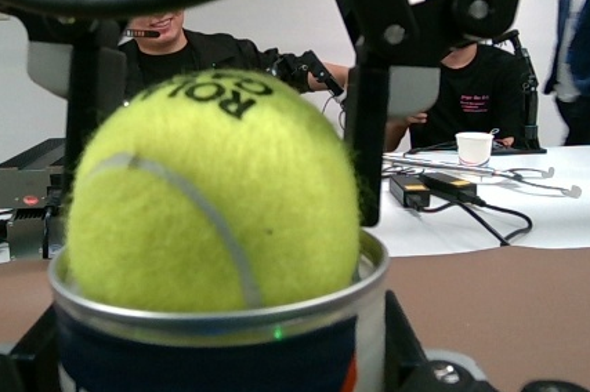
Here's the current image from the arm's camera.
**Question:** Should the hand be moved left or right to match up with the can seen at <279, 376>?
**Answer:** right

**Question:** How far would my fingertips travel in a straight line to get to the ball seen at <214, 199>? I need it in centimeters.
**Answer:** 9.0

